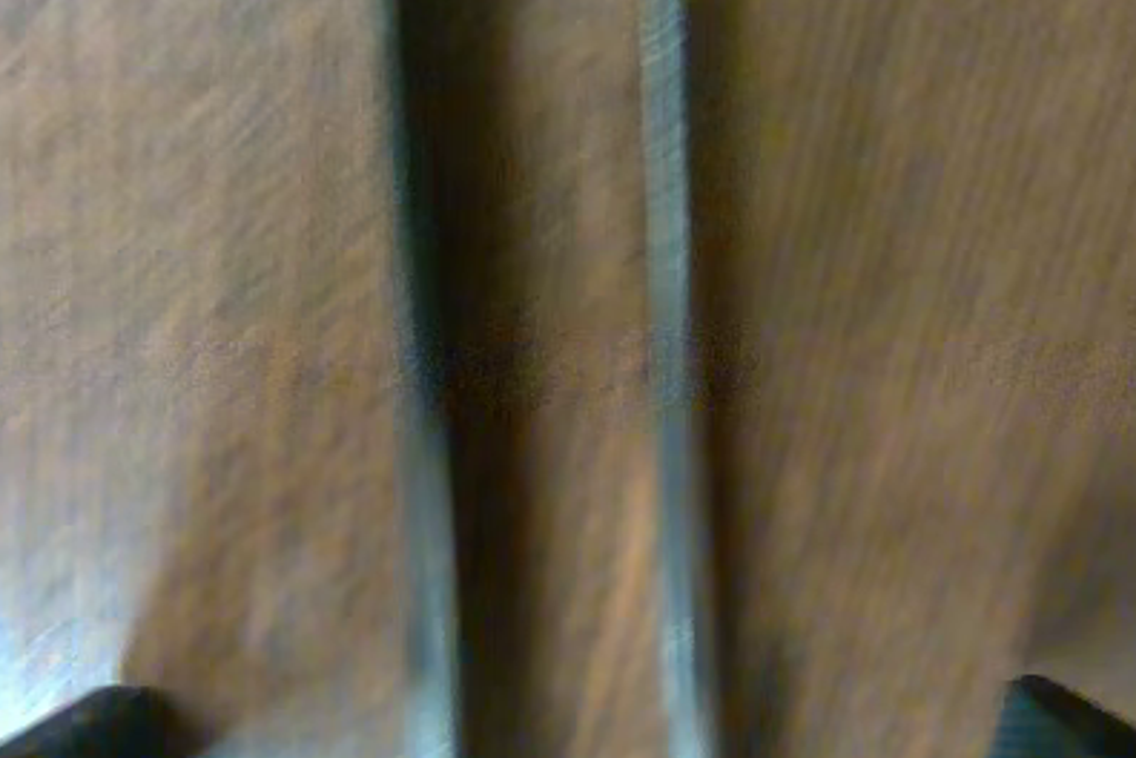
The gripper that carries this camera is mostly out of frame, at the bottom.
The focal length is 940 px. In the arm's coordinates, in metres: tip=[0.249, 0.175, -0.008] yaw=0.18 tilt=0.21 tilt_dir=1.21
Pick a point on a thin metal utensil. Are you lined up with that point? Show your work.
Thin metal utensil: pixel (687, 630)
Spot straight below the gripper: (563, 695)
Offset right in the picture: about 0.013 m
Offset up in the picture: about 0.008 m
Picture right, in the arm's axes = (cos(yaw), sin(yaw)) = (cos(0.18), sin(0.18)) = (0.984, 0.179)
Picture up, in the arm's axes = (-sin(yaw), cos(yaw)) = (-0.179, 0.984)
Move = offset right * picture right + offset up * picture up = 0.013 * (0.984, 0.179) + 0.008 * (-0.179, 0.984) = (0.011, 0.010) m
Goal = tip + move = (0.249, 0.175) + (0.011, 0.010) = (0.260, 0.185) m
Length of the move = sqrt(0.011^2 + 0.010^2) = 0.015 m
Lined up (within 0.02 m)? 0.015 < 0.02, so yes
